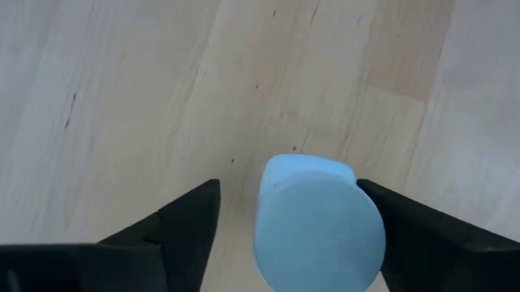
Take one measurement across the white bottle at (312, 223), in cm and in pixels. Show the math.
Real size ≈ 3.5 cm
Edge pixels: (256, 223), (382, 223)
Apparent size = 382 − 256 = 126 px
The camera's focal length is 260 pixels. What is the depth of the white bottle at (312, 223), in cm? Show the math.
Depth = focal length × real size ÷ apparent size = 260 × 3.5 ÷ 126 = 7.2 cm
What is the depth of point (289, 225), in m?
0.071
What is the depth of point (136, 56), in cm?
15.8
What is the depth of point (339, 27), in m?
0.162
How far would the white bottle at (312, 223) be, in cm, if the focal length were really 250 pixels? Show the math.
Depth = focal length × real size ÷ apparent size = 250 × 3.5 ÷ 126 = 6.9 cm
